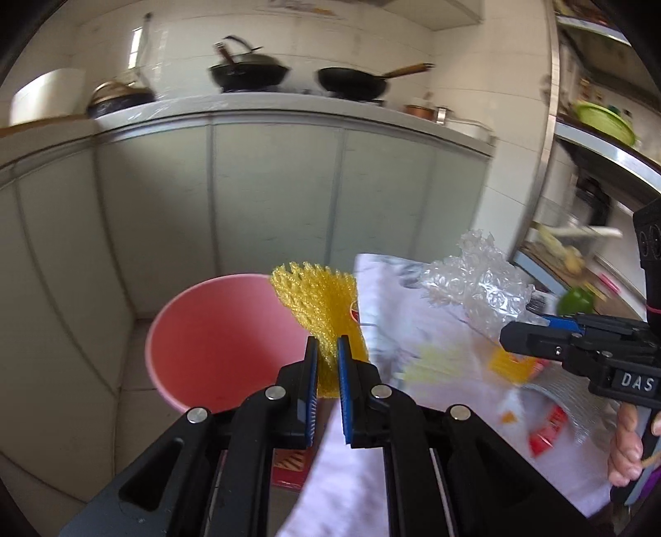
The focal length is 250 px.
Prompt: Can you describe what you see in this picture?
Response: A gripper holds a piece of yellow netting near a pink tub in a kitchen, with pans on the counter above, a cloth strewn with plastic and packaging, a shelf rack on the right, and a hand holding another device marked DAS.

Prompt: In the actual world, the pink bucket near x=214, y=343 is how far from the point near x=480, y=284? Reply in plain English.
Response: Around 35.8 centimeters.

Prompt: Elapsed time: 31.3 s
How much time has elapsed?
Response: 31.3 seconds have elapsed.

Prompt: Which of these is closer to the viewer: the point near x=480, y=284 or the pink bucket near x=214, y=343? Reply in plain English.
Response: The point near x=480, y=284, it seems.

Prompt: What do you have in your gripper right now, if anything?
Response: I'm holding a piece of yellow foam-like netting.

